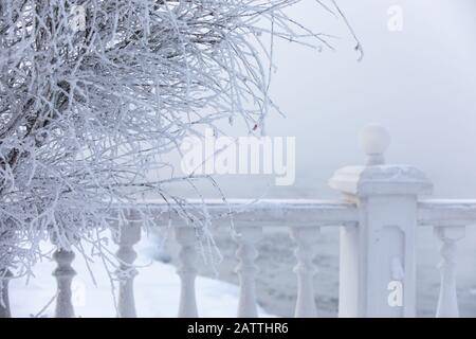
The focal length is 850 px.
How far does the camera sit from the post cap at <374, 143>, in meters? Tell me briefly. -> That's 4.06 meters.
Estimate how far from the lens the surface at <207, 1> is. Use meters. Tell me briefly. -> I'd estimate 2.40 meters.
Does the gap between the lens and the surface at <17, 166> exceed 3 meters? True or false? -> False
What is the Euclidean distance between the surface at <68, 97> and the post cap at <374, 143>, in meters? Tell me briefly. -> I'd say 2.02 meters.
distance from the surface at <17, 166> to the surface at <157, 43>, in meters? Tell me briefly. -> It's about 0.54 meters.
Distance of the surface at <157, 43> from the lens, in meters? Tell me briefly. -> It's 2.41 meters away.
